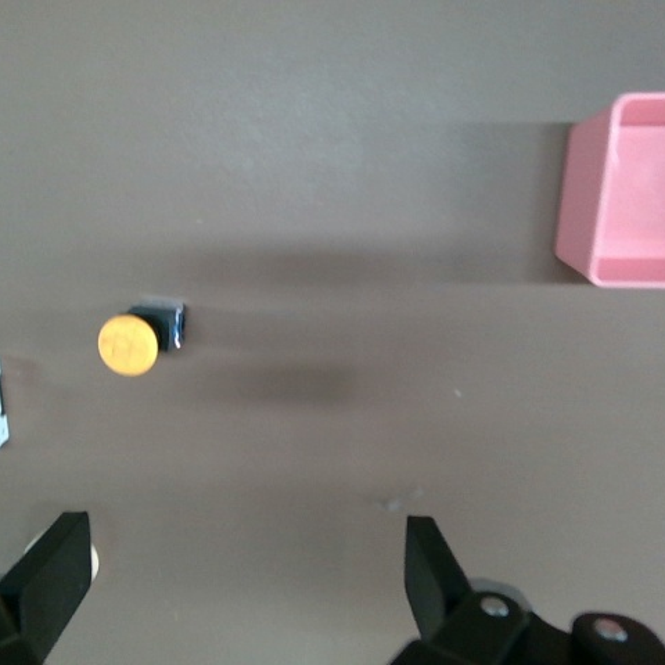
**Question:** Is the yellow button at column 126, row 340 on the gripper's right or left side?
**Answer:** My answer: left.

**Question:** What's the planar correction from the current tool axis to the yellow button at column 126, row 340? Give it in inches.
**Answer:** It's 3.5 in left and 1.4 in up.

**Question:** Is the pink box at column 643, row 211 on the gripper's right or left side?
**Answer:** My answer: right.

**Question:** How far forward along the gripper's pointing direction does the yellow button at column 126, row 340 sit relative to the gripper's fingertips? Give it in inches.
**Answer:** Roughly 7.1 in ahead of the tips.

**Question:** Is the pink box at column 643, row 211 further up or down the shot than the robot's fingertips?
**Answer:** The pink box at column 643, row 211 is further up in the shot.

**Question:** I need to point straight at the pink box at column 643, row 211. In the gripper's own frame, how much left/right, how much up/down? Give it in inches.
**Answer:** The gripper should go 10.4 in right and 4.8 in up.

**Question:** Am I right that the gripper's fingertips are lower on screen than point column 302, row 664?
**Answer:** No.

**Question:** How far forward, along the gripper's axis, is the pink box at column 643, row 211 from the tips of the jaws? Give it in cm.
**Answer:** Roughly 22.6 cm.

